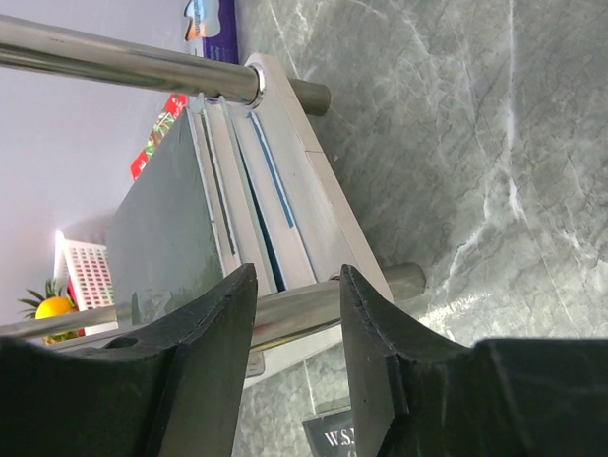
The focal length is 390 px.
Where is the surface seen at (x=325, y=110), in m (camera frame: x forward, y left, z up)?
(0.307, -0.017, 0.094)

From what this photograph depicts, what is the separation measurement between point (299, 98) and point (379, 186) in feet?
0.295

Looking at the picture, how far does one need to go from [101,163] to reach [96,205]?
0.106m

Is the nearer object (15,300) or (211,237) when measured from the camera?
(211,237)

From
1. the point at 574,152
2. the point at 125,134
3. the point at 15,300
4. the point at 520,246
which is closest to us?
the point at 574,152

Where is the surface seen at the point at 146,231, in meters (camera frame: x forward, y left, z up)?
(0.276, 0.112, -0.002)

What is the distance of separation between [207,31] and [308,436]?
0.386 m

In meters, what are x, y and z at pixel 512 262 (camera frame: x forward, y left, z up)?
(0.209, -0.114, -0.019)

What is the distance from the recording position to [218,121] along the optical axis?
0.781 feet

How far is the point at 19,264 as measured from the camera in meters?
0.716

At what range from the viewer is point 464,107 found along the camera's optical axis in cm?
22.2

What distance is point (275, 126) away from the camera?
25.5 centimetres

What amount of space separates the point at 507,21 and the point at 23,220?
726 mm

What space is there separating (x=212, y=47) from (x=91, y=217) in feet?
1.554

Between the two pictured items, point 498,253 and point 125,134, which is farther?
point 125,134

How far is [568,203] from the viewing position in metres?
0.186

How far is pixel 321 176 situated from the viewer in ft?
0.755

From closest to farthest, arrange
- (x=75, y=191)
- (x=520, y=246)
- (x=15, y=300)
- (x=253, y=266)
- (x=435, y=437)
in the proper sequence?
(x=435, y=437)
(x=253, y=266)
(x=520, y=246)
(x=75, y=191)
(x=15, y=300)

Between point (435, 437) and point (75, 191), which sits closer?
point (435, 437)

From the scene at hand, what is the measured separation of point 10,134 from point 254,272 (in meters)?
0.539

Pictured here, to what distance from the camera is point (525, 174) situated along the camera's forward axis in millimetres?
200

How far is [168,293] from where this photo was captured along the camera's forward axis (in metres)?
0.250

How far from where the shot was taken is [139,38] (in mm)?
469
